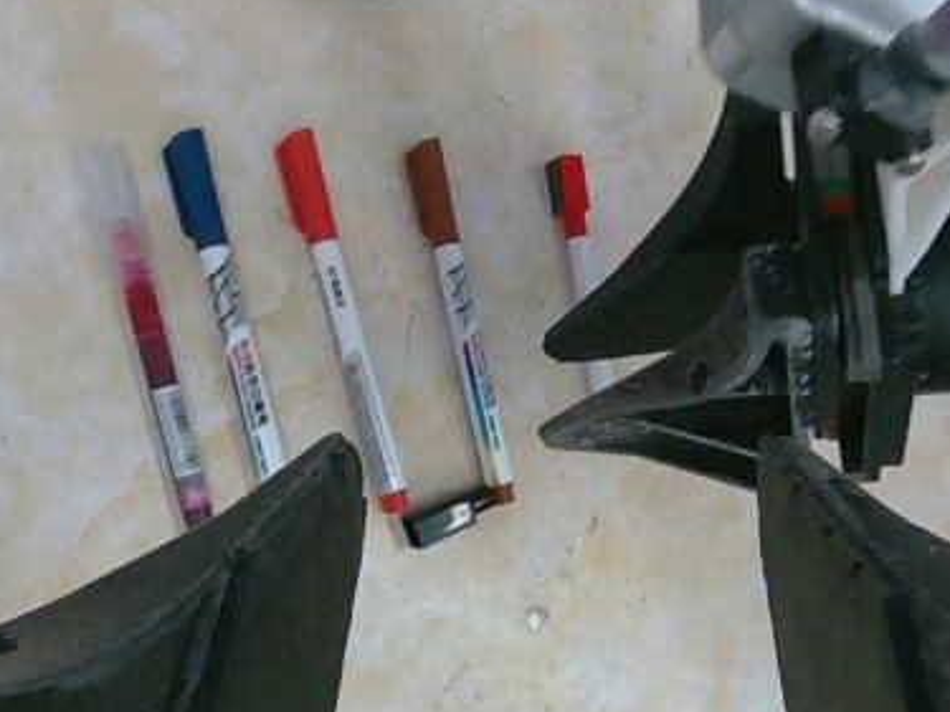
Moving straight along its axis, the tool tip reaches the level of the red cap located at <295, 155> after 19.3 centimeters.
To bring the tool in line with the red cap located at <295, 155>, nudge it left.
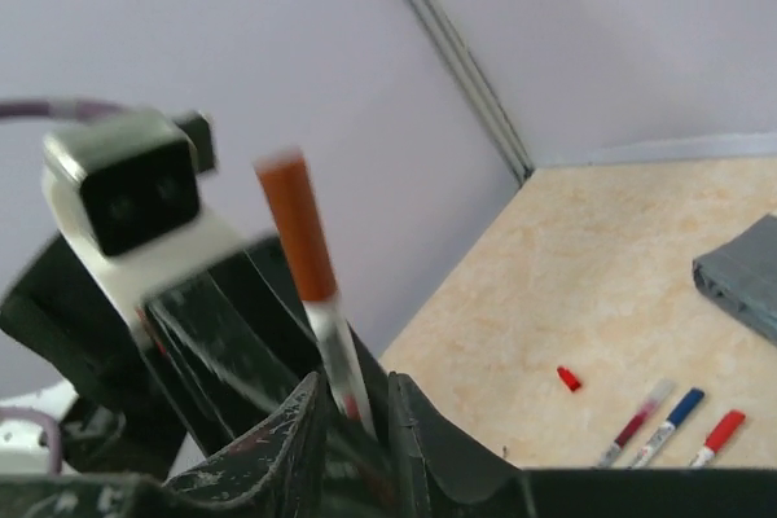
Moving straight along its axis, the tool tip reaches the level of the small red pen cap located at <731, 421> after 12.1 centimeters.
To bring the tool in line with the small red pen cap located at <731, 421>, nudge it right.
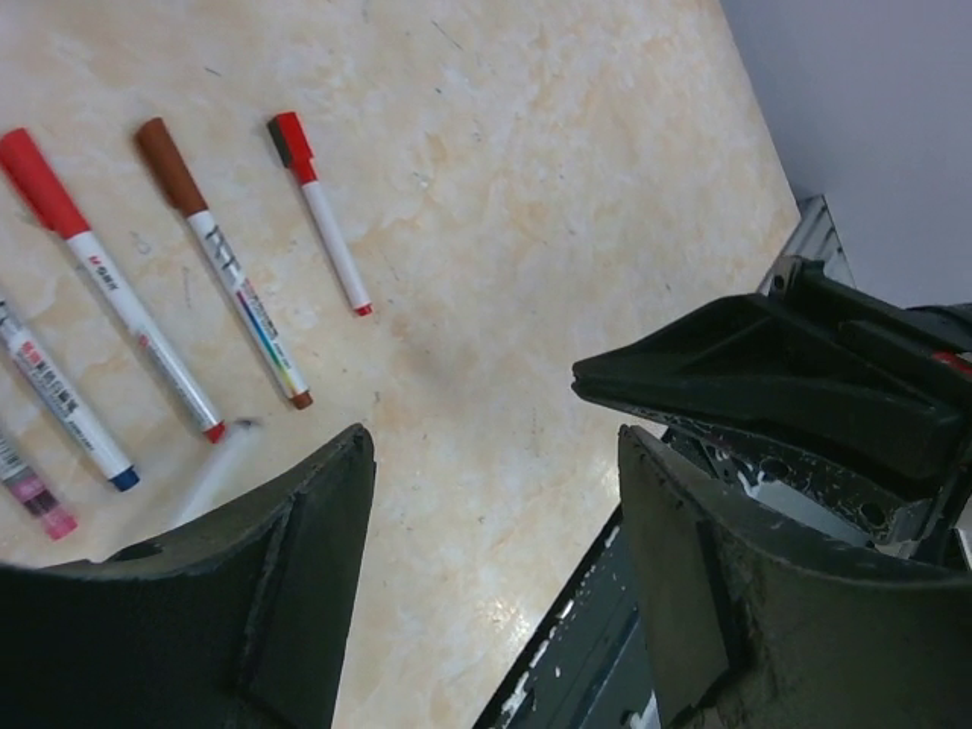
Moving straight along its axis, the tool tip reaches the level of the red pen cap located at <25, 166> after 11.6 centimeters.
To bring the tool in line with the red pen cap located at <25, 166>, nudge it left.
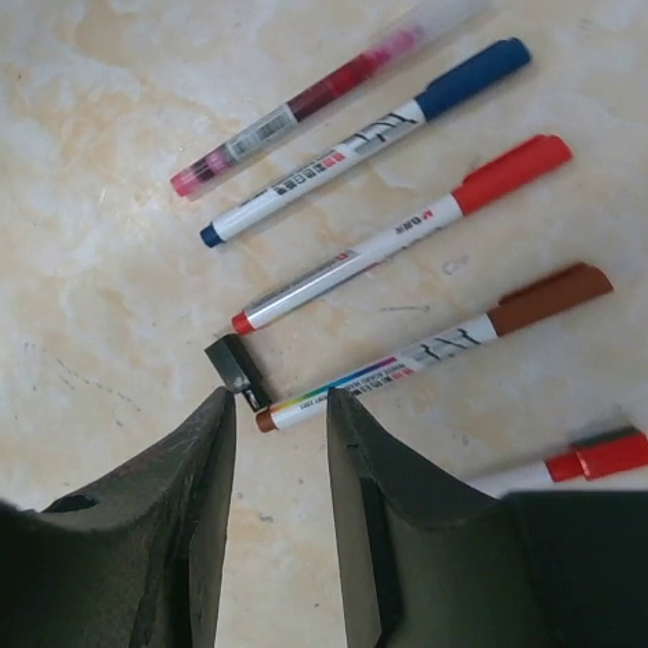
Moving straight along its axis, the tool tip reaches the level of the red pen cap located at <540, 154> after 8.7 centimeters.
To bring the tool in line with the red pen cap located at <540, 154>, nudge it right.
